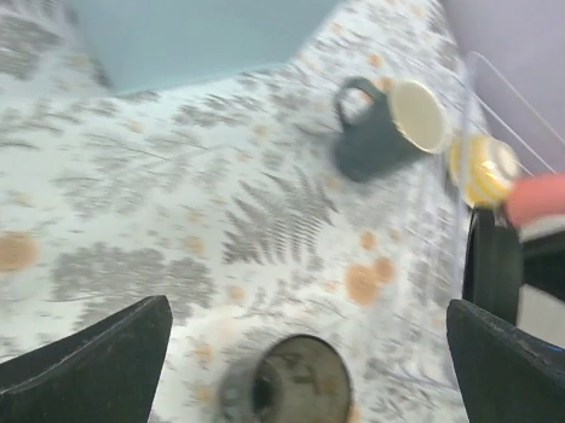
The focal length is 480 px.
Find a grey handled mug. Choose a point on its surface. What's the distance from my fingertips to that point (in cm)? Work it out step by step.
Where the fingertips would meet: pixel (306, 310), depth ≈ 14.9 cm
Grey handled mug: pixel (387, 128), depth ≈ 46.8 cm
Ahead = object depth - fingertip depth = 46.8 - 14.9 = 31.9 cm
Right of the fingertips ≈ 7.7 cm
Down from the fingertips ≈ -14.1 cm
Straight-line distance = sqrt(ahead^2 + right^2 + down^2) = sqrt(31.9^2 + 7.7^2 + (-14.1)^2) = 35.7 cm
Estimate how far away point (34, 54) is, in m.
0.394
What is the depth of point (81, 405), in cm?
9.4
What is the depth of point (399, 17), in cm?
70.6
